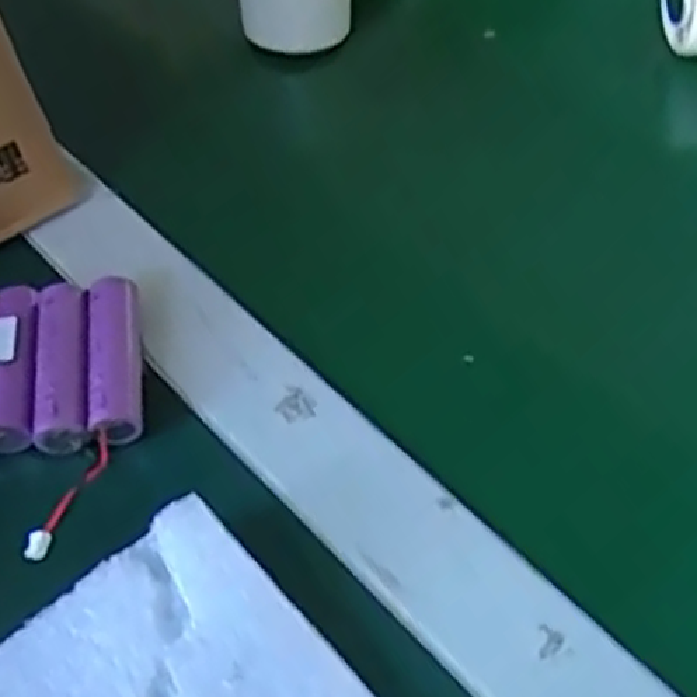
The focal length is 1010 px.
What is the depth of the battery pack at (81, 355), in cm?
36.2
